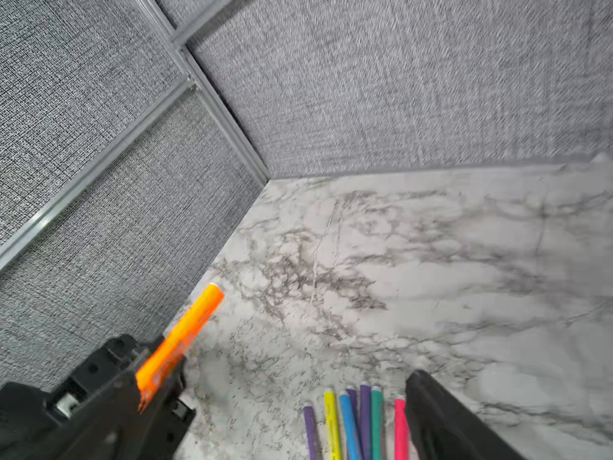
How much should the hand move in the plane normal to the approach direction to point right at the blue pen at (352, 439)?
right 98 millimetres / down 294 millimetres
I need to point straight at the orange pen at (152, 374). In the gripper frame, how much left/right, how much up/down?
left 77 millimetres / down 62 millimetres
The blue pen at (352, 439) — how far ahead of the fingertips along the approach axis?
146 millimetres
